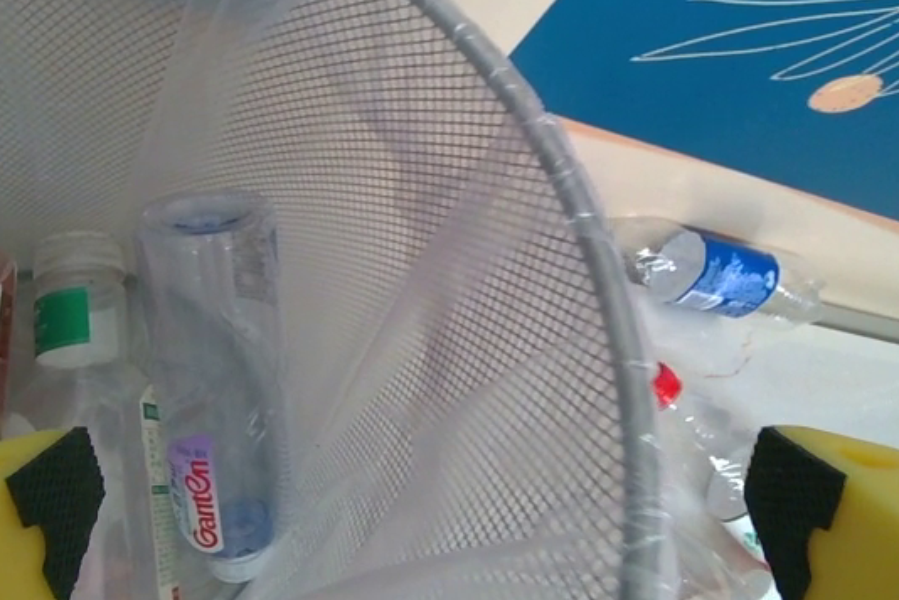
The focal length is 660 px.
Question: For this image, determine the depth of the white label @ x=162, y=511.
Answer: approx. 0.275m

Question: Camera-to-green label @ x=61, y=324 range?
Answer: approx. 0.298m

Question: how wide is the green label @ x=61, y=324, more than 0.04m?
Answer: no

